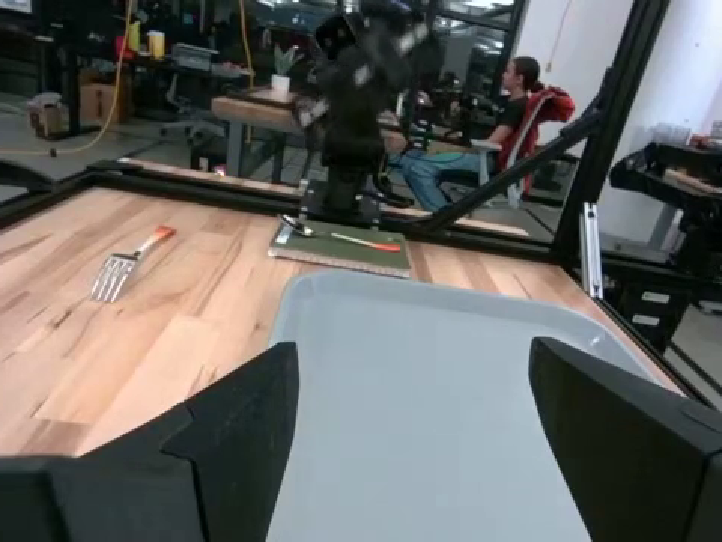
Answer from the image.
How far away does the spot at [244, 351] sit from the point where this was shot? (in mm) Around 404 mm.
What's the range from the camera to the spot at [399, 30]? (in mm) Around 533 mm.
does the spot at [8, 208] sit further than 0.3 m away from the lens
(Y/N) Y.
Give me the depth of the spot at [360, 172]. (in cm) Around 71.8 cm.
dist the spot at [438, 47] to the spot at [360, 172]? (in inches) Around 8.8 in.
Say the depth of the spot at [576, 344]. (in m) Around 0.523 m.
